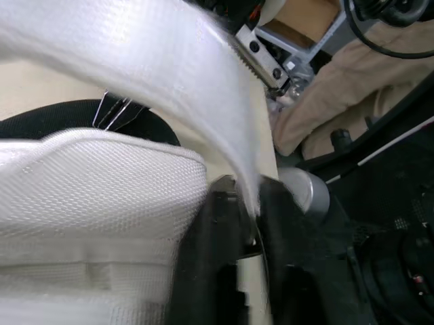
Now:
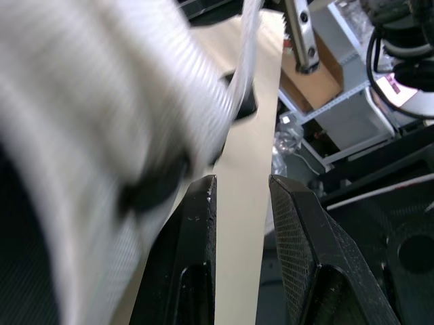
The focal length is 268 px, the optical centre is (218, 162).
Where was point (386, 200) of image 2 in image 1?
[414, 147]
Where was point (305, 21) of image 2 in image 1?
[257, 50]
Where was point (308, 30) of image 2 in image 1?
[265, 55]
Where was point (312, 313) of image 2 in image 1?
on the gripper
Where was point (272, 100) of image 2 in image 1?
[261, 102]
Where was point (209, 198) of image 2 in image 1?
on the gripper
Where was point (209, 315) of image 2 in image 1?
on the gripper
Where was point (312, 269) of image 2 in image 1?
on the gripper
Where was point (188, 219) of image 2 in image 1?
on the gripper
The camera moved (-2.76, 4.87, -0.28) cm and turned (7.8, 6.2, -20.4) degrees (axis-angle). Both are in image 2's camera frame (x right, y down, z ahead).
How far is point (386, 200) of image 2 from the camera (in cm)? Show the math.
Match in image 1: (414, 147)
Lens distortion: small
With the camera's turn undone = (414, 147) rotated by (-7.8, -6.2, 20.4) degrees = (363, 244)
Parallax in y = 244 − 200 = 44 px
Pixels from centre = 244 − 162 = 82 px
Depth = (focal length × move down − pixels from centre × move ahead) ÷ parallax = (268 × 4.87 − 82 × (-0.28)) ÷ 44 = (1305.16 − (-22.96)) ÷ 44 = 1328.12 ÷ 44 = 30.2 cm
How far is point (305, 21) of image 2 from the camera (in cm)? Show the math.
Match in image 1: (257, 50)
Lens distortion: small
With the camera's turn undone = (257, 50) rotated by (-7.8, -6.2, 20.4) degrees = (255, 106)
Parallax in y = 106 − 21 = 85 px
Pixels from centre = 106 − 162 = -56 px
Depth = (focal length × move down − pixels from centre × move ahead) ÷ parallax = (268 × 4.87 − (-56) × (-0.28)) ÷ 85 = (1305.16 − 15.68) ÷ 85 = 1289.48 ÷ 85 = 15.2 cm
